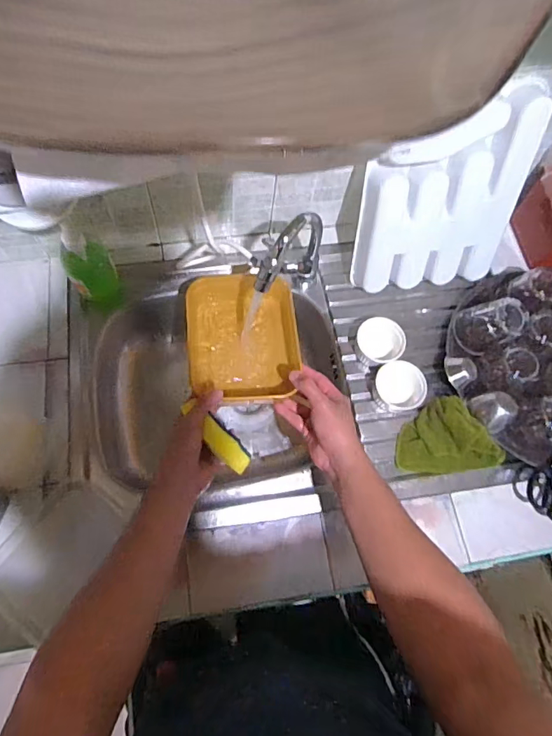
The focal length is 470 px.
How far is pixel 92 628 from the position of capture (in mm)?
429

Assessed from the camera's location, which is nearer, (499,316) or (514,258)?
(499,316)

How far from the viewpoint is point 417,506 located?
0.728 metres

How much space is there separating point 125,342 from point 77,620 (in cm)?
52.7

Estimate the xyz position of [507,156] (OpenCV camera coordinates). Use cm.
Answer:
(32.9, -30.4, 67.2)

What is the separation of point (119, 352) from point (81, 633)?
1.655 feet

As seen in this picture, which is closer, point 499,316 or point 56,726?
point 56,726

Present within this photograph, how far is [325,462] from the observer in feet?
2.059

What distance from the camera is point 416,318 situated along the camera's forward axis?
2.792 ft

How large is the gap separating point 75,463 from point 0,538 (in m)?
0.137

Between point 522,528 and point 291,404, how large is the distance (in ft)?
1.259

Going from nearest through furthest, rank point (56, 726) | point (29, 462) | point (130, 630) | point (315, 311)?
point (56, 726) → point (130, 630) → point (29, 462) → point (315, 311)

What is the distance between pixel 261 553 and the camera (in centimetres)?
68.6

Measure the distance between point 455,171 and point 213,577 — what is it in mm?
671

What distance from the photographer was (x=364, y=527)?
548 millimetres

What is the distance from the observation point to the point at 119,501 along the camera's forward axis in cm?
73.8

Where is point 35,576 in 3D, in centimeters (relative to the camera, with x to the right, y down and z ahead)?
(-33.5, 28.8, 64.5)

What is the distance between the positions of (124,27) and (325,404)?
0.541 m

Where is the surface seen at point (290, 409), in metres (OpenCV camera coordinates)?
(0.020, 0.060, 0.701)

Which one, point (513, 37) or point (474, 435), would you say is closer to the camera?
point (513, 37)

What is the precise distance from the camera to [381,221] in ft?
2.316

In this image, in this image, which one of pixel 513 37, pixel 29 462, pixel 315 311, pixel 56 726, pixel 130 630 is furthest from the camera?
pixel 315 311

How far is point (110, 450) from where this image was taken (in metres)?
0.769
